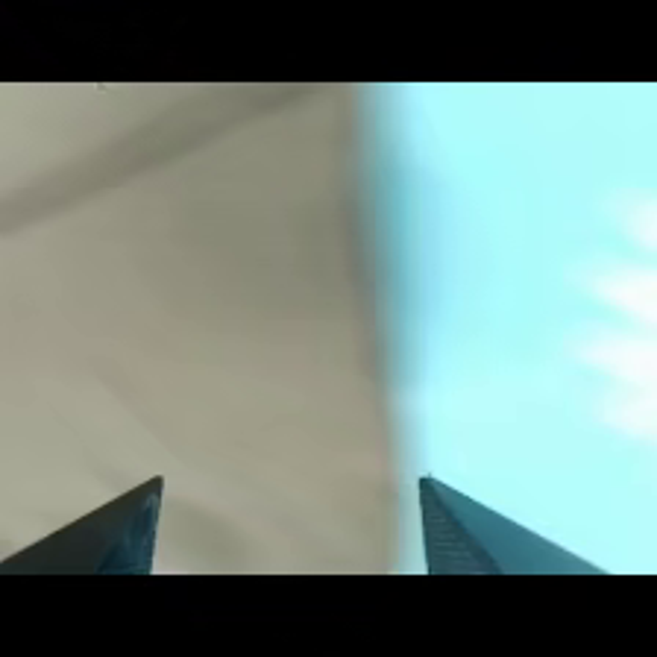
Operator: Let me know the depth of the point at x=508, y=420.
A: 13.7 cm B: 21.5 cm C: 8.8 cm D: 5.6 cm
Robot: B
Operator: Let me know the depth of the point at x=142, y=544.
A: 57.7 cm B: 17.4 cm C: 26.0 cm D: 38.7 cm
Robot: B
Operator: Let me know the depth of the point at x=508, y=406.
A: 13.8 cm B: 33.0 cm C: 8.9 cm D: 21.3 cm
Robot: D
